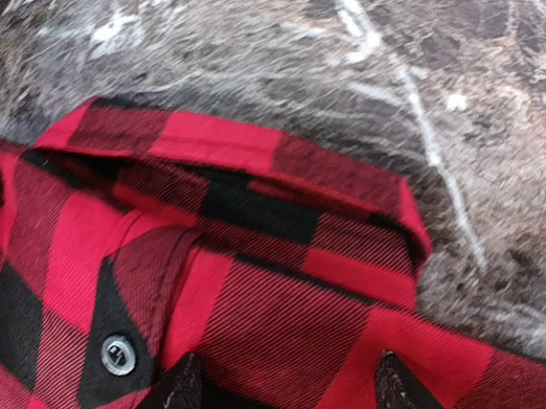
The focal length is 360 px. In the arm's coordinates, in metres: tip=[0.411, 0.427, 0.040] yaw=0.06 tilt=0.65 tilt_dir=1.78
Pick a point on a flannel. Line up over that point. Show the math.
Flannel: at (276, 291)
Spot straight below the gripper: (289, 368)
Error right in the image: about -0.003 m
Error up in the image: about 0.023 m
Image right, in the arm's axes = (cos(yaw), sin(yaw)) = (cos(0.06), sin(0.06)) = (0.998, 0.060)
Image up, in the arm's axes = (-sin(yaw), cos(yaw)) = (-0.060, 0.998)
Move = error right * image right + error up * image up = -0.003 * (0.998, 0.060) + 0.023 * (-0.060, 0.998) = (-0.004, 0.023) m
Goal = tip + move = (0.411, 0.427) + (-0.004, 0.023) = (0.407, 0.450) m
Distance to move = sqrt((-0.004)^2 + 0.023^2) = 0.023 m
Already lined up (within 0.02 m)? 0.023 >= 0.02, so no
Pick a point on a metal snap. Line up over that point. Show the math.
Metal snap: at (119, 355)
Spot straight below the gripper: (289, 368)
Error right in the image: about -0.047 m
Error up in the image: about 0.003 m
Image right, in the arm's axes = (cos(yaw), sin(yaw)) = (cos(0.06), sin(0.06)) = (0.998, 0.060)
Image up, in the arm's axes = (-sin(yaw), cos(yaw)) = (-0.060, 0.998)
Move = error right * image right + error up * image up = -0.047 * (0.998, 0.060) + 0.003 * (-0.060, 0.998) = (-0.047, 0.000) m
Goal = tip + move = (0.411, 0.427) + (-0.047, 0.000) = (0.364, 0.427) m
Distance to move = sqrt((-0.047)^2 + 0.000^2) = 0.047 m
Already lined up (within 0.02 m)? 0.047 >= 0.02, so no
